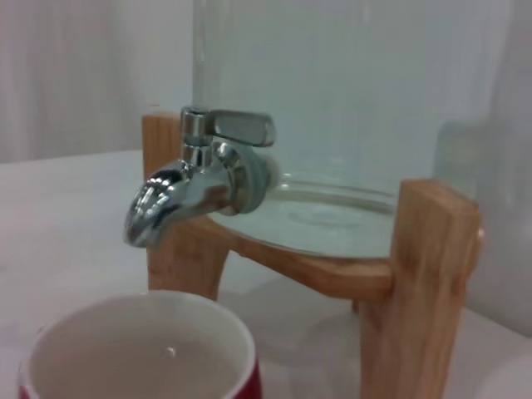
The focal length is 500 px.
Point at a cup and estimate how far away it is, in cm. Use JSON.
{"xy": [137, 358], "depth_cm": 21.4}
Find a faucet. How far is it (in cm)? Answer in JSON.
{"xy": [204, 178], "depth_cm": 20.8}
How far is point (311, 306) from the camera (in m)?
0.385
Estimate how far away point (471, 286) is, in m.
0.394
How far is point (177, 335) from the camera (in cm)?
21.7
